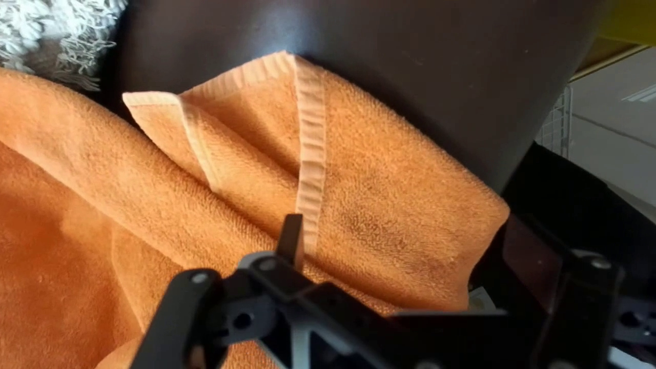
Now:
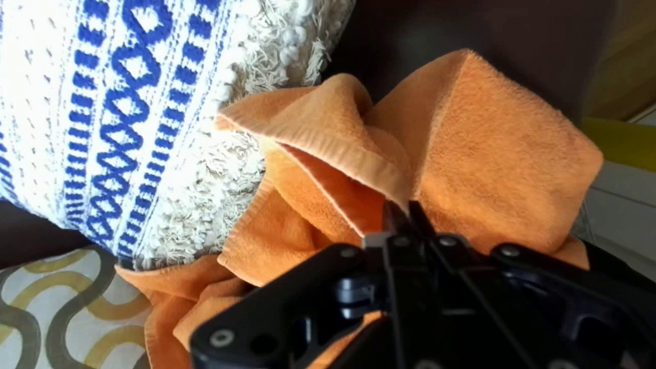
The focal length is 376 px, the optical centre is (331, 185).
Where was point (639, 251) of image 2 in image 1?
[611, 181]
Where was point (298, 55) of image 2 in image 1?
out of view
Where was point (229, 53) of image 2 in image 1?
out of view
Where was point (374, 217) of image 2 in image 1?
moved
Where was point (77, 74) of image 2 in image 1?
out of view
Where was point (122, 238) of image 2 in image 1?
out of view
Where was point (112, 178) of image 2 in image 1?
out of view
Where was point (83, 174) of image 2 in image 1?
out of view
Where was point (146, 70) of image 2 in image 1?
out of view
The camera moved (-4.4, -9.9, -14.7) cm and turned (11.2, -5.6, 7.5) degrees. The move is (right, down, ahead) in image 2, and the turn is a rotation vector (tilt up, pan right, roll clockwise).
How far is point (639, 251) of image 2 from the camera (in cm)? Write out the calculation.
Same point in image 1: (611, 181)
Lens distortion: small
Corrected for the turn = (611, 181) rotated by (-11.2, 5.6, -7.5) degrees = (677, 215)
Disparity in x = 677 - 639 = 38 px
Pixels from centre = 677 - 331 = 346 px
Depth = (focal length · move right - pixels from centre · move ahead) / disparity = (376 · (-4.4) - 346 · (-14.7)) / 38 = (-1654.4 - (-5086.2)) / 38 = 3431.8 / 38 = 90.3 cm
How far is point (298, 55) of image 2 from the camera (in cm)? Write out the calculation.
Same point in image 1: out of view, so can't triangulate
Depth by eye ≈ 31.9 cm
